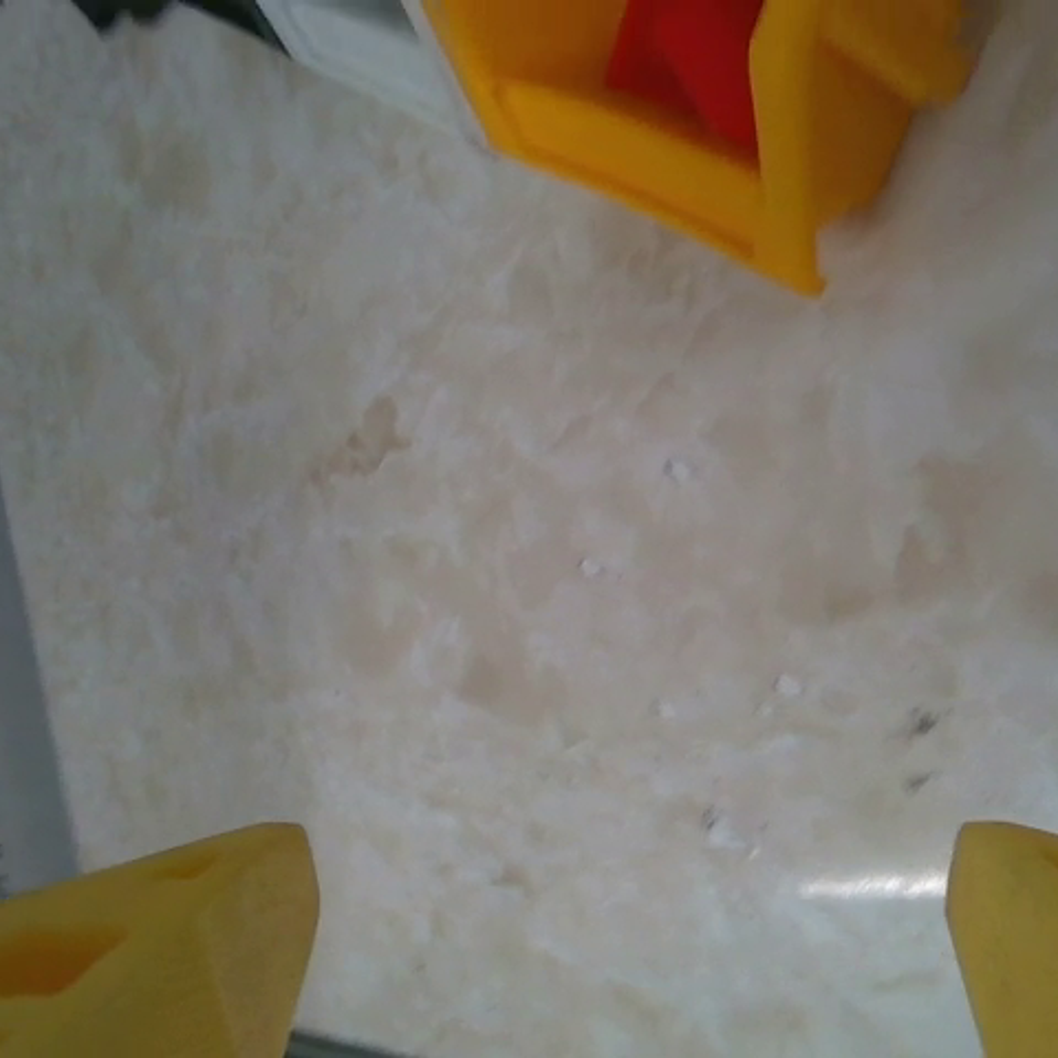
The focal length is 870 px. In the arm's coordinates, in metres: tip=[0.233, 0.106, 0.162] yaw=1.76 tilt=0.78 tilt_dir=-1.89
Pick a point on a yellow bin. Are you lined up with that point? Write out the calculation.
Yellow bin: pixel (843, 71)
Going straight down, the gripper lands at: (1037, 633)
Offset right in the picture ≈ -0.024 m
Offset up in the picture ≈ 0.118 m
Picture right, in the arm's axes = (cos(yaw), sin(yaw)) = (cos(1.76), sin(1.76)) = (-0.188, 0.982)
Picture up, in the arm's axes = (-sin(yaw), cos(yaw)) = (-0.982, -0.188)
Move = offset right * picture right + offset up * picture up = -0.024 * (-0.188, 0.982) + 0.118 * (-0.982, -0.188) = (-0.111, -0.046) m
Target = tip + move = (0.233, 0.106) + (-0.111, -0.046) = (0.122, 0.060) m
Length of the move = sqrt((-0.111)^2 + (-0.046)^2) = 0.120 m
Lined up (within 0.02 m)? 0.120 >= 0.02, so no
